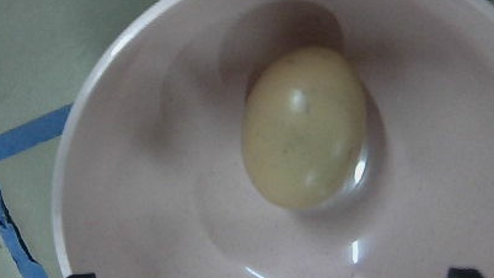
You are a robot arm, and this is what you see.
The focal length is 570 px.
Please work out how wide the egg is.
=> It's about 4.2 cm across.
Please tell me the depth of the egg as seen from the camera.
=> Depth: 19.0 cm.
